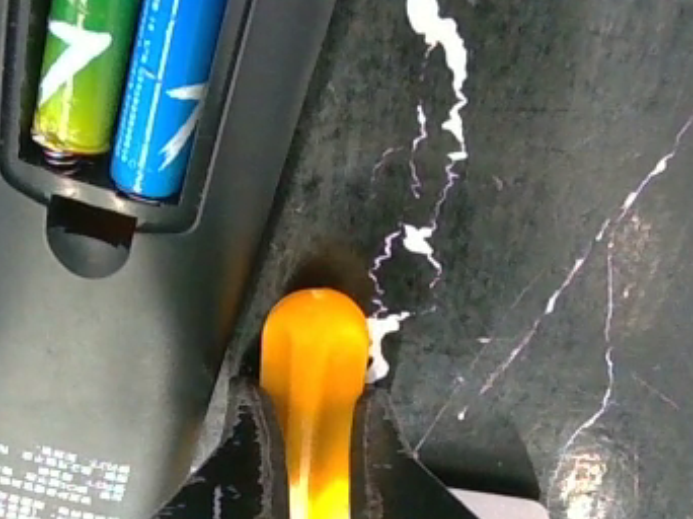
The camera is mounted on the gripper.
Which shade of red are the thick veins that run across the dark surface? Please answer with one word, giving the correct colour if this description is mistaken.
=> White
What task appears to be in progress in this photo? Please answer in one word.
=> Battery-changing
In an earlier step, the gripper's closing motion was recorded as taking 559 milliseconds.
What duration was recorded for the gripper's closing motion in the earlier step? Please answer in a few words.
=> 559 milliseconds
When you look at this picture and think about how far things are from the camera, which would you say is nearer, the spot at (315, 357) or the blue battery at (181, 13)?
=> The blue battery.
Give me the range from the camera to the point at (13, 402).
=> Approximately 13.1 cm.
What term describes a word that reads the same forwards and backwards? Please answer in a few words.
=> A palindrome
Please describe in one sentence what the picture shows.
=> A dark device with an open compartment holding a green battery and a blue battery lies on a black, white-veined surface, beside an orange object with a rounded end near the gripper.
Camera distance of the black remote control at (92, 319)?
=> Approximately 12.1 cm.
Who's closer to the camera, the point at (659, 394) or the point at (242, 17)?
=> The point at (242, 17).
